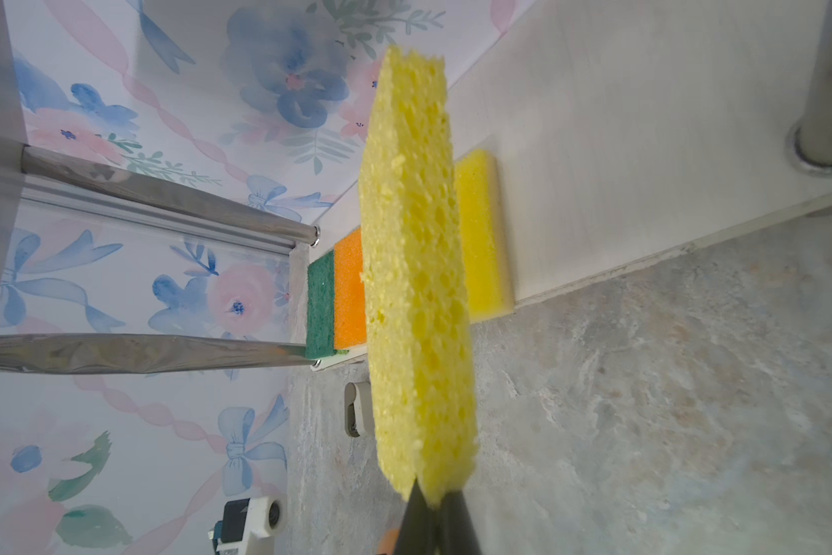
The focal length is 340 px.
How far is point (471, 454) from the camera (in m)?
0.081
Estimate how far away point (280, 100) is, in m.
0.434
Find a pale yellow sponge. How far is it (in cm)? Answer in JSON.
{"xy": [477, 178], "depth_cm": 24.5}
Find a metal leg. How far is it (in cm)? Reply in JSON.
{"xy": [42, 354], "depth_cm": 27.3}
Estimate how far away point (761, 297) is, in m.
0.192
